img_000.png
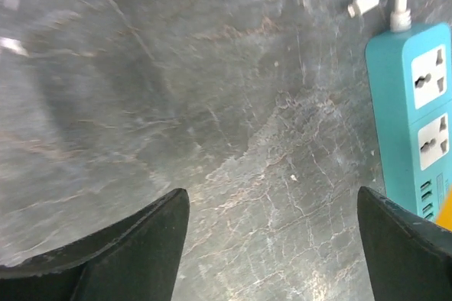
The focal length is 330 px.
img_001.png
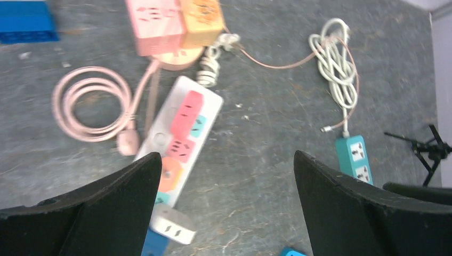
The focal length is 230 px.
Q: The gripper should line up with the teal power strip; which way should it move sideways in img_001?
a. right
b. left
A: a.
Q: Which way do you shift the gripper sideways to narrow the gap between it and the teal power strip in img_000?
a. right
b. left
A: a.
